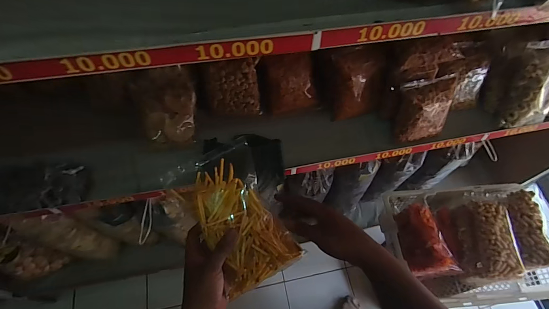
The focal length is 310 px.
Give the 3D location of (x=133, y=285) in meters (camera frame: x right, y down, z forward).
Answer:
(-0.628, 0.585, 1.413)

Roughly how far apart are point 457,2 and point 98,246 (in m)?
1.235

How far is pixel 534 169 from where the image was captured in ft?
3.907

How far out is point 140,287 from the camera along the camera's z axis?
4.623ft

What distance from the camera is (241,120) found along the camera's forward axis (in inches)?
30.63

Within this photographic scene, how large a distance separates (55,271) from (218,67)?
1.043 m

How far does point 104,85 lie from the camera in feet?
2.280

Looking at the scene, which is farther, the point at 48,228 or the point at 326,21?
the point at 48,228

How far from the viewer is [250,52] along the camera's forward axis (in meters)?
0.378

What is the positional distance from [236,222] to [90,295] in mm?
1280

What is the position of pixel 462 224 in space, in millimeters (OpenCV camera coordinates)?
(598, 221, 953)

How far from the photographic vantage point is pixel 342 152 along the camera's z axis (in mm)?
765

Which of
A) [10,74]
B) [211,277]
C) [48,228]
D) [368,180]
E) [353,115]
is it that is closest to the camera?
[10,74]

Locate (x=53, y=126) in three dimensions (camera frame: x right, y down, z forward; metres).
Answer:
(-0.573, -0.073, 0.847)

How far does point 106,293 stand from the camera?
1.405 meters

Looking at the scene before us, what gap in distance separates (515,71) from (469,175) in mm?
891

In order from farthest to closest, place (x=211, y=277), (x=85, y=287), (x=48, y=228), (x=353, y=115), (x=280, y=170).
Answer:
1. (x=85, y=287)
2. (x=48, y=228)
3. (x=353, y=115)
4. (x=280, y=170)
5. (x=211, y=277)

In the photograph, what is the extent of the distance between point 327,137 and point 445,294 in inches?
28.06

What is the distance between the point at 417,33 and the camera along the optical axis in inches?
15.63

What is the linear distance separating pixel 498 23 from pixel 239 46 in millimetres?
347

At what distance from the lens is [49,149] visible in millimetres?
861

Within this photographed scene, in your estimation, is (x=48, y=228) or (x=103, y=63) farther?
(x=48, y=228)
